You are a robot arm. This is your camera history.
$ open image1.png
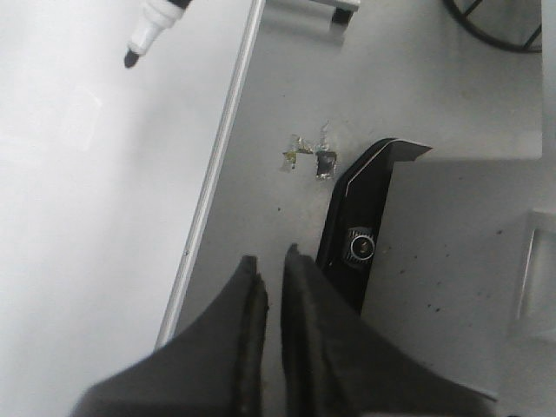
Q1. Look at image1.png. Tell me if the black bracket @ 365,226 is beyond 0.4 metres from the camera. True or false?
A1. True

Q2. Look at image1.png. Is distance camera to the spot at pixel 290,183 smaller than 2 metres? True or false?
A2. True

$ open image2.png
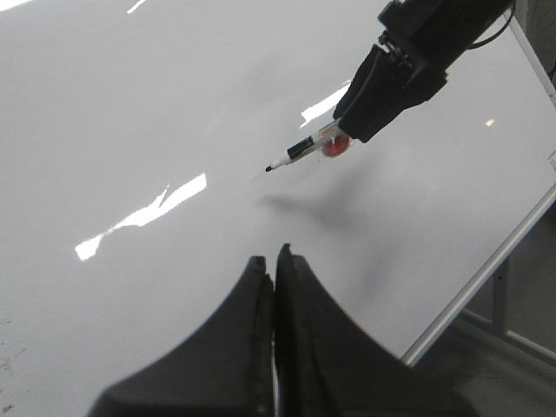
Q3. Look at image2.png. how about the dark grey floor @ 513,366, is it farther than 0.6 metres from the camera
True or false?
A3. True

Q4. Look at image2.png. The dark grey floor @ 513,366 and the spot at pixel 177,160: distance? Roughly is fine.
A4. 1.30 metres

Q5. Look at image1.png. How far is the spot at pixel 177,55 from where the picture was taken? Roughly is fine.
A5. 0.34 metres

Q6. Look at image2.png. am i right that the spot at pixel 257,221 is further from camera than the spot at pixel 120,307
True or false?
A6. True

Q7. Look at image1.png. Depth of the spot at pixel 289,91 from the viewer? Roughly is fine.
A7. 1.18 metres

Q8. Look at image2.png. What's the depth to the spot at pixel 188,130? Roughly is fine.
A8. 0.43 metres

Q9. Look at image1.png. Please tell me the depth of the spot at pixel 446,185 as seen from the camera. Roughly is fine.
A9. 0.71 metres

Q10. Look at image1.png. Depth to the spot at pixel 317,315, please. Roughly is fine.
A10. 0.09 metres

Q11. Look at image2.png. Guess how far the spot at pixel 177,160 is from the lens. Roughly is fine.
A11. 0.42 metres

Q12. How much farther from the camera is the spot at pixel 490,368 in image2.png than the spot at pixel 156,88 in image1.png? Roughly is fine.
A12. 0.97 metres

